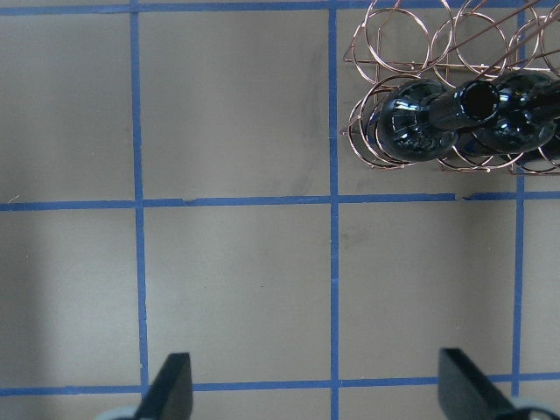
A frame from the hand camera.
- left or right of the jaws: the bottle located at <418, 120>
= right
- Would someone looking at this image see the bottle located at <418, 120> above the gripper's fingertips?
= yes
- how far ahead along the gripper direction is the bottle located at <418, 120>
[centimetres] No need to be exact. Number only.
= 18
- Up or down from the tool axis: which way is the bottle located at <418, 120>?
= up
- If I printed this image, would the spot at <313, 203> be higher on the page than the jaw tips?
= yes
